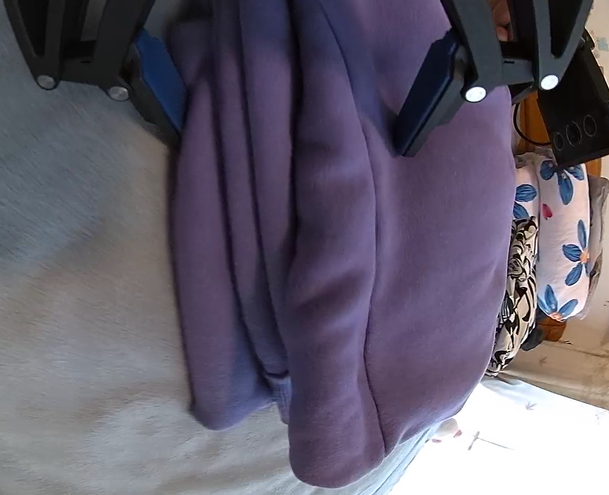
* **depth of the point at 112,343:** 9.1 cm.
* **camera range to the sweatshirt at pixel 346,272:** 8.8 cm.
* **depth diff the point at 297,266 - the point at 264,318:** -2.0 cm.
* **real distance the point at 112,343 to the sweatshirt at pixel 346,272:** 9.4 cm.
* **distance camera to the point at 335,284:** 8.7 cm.
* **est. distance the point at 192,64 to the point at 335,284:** 9.3 cm.
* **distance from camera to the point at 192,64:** 8.5 cm.
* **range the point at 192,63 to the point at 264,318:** 10.1 cm.
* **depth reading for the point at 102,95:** 7.0 cm.
